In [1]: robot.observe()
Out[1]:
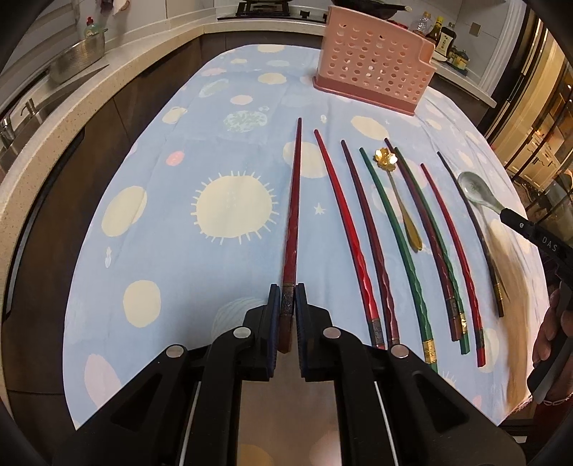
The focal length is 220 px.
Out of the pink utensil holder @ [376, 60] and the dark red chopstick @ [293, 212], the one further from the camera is the pink utensil holder.
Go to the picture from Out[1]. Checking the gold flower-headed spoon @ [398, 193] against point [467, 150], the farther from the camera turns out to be point [467, 150].
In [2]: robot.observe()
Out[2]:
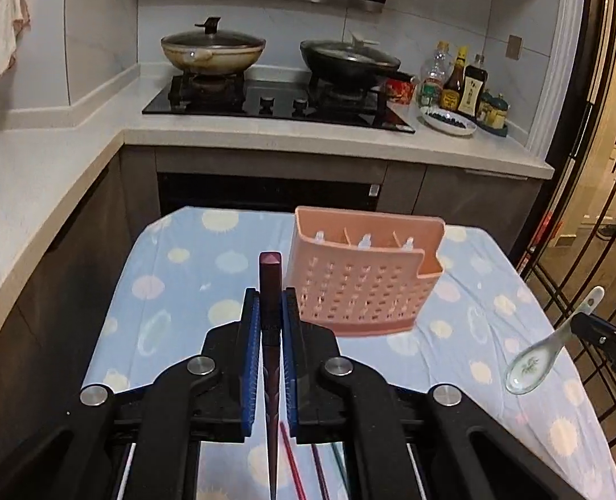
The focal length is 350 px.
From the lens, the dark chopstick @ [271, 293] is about 0.117 m away.
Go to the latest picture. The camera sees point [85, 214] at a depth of 0.581 m.
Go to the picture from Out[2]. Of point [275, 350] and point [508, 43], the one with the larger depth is point [508, 43].
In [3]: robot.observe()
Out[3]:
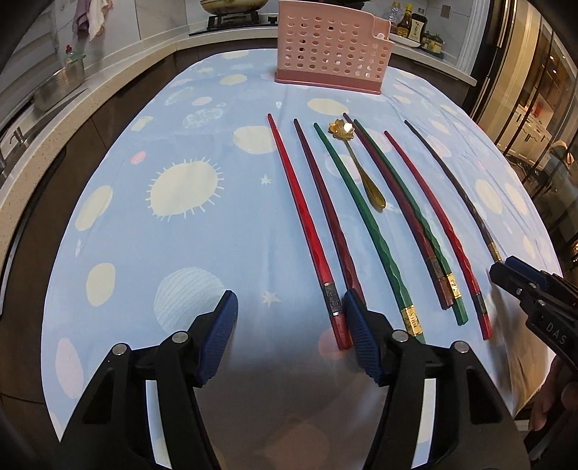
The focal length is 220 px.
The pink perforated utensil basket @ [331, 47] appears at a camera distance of 0.241 m.
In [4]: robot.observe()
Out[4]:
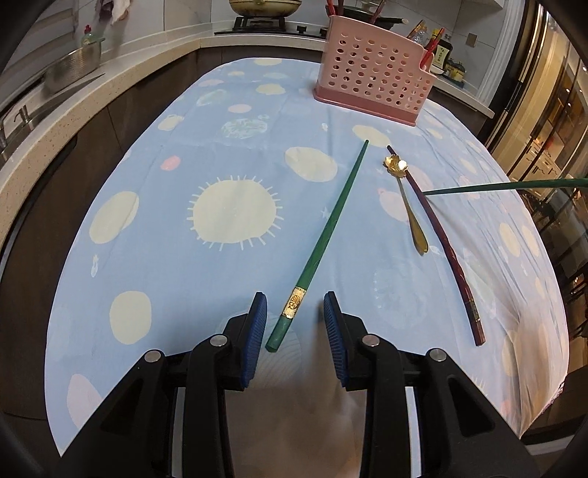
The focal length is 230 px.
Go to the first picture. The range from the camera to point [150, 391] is 0.044 m.
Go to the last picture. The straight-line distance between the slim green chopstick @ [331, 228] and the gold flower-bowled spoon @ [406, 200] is 0.092 m.
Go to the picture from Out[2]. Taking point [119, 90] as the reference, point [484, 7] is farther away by 0.178 m.
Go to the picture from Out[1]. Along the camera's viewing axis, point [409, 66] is 0.224 m out.
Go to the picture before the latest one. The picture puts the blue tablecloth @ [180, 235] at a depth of 0.143 m.
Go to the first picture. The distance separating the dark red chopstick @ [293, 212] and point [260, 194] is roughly 0.031 m.
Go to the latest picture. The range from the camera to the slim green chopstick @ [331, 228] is 0.163 m.
